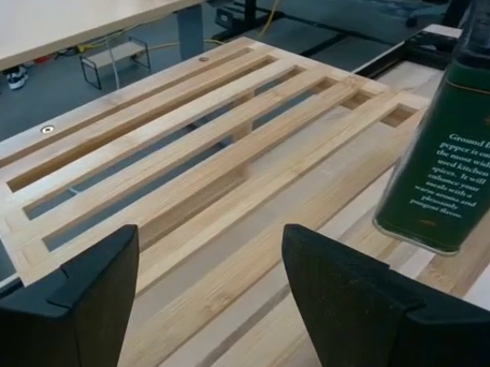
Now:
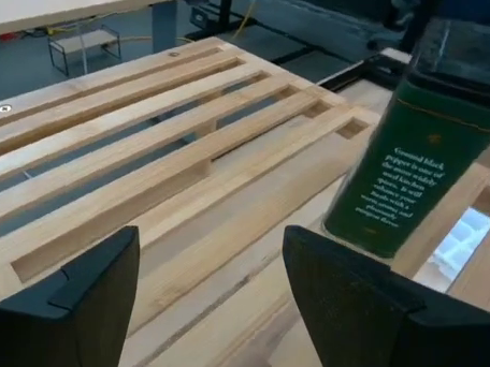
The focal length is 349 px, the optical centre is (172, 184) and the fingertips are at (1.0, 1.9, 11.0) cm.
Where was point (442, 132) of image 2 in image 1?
out of view
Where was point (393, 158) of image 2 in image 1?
[448, 145]
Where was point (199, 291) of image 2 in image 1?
[249, 295]
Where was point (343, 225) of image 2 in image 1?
[397, 219]
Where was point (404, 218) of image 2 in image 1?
[467, 207]
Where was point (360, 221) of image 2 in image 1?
[416, 214]
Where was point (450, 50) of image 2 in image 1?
out of view
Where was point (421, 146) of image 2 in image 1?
[480, 129]
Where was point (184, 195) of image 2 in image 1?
[226, 200]
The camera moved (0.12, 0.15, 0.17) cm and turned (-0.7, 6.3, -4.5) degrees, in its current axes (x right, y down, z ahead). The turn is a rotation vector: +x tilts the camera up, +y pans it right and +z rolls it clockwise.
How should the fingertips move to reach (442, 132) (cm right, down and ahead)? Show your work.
Match in image 1: out of view, so can't triangulate
Depth by eye ≈ 11.0 cm
Right of the camera = (x - centre x) × depth / focal length = (442 - 172) × 11.0 / 349 = 8.5 cm
Down from the camera = (y - centre y) × depth / focal length = (132 - 184) × 11.0 / 349 = -1.6 cm
Offset = (right, down, depth) - fingertips = (8.5, -1.6, 11.0) - (1.0, 1.9, 11.0) = (7.5, -3.5, 0.0) cm
Is that point where the fingertips would close? no
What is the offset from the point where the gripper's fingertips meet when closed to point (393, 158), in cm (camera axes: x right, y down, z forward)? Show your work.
Match in image 1: (448, 145)
Lens distortion: small
With the camera's turn undone = (448, 145) rotated by (0.7, -6.3, 4.5) degrees = (393, 163)
Parallax in y = 163 - 158 = 5 px, too small to triangulate
Depth by eye ≈ 12.3 cm
Right of the camera = (x - centre x) × depth / focal length = (393 - 172) × 12.3 / 349 = 7.8 cm
Down from the camera = (y - centre y) × depth / focal length = (158 - 184) × 12.3 / 349 = -0.9 cm
Offset = (right, down, depth) - fingertips = (7.8, -0.9, 12.3) - (1.0, 1.9, 11.0) = (6.8, -2.8, 1.3) cm
Is that point where the fingertips would close? no
